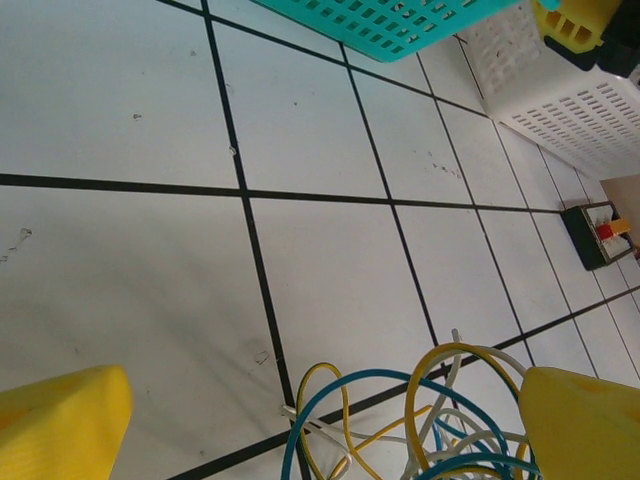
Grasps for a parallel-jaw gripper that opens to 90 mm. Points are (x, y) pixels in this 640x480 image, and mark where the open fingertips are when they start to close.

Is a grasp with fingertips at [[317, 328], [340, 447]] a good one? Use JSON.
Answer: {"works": true}

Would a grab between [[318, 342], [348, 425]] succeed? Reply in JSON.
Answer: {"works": true}

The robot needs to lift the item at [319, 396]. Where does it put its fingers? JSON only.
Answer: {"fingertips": [[322, 351], [340, 416]]}

